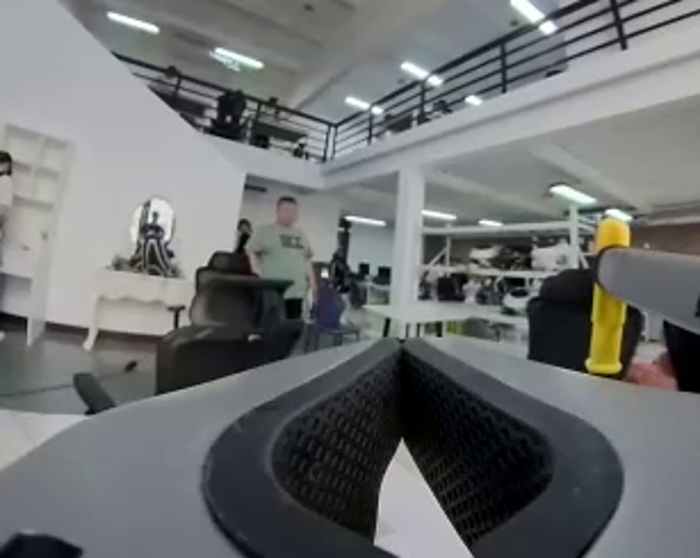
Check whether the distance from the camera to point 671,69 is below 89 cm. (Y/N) N
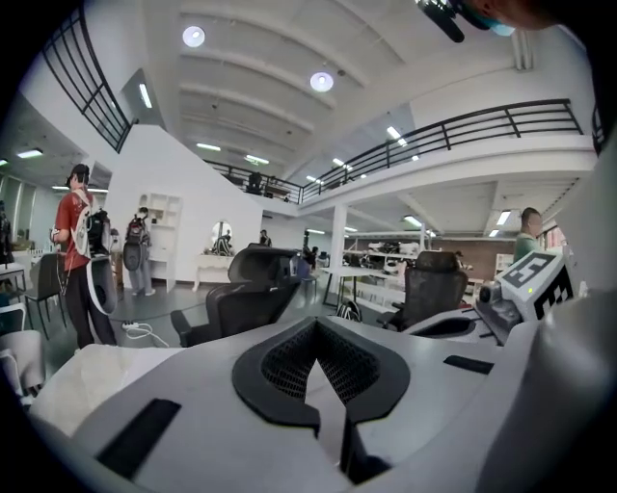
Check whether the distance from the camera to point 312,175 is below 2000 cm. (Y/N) Y
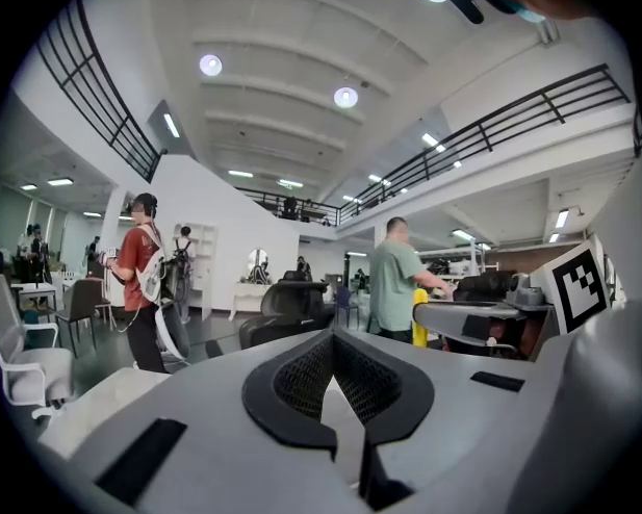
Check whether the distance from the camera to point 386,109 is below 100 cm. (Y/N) N
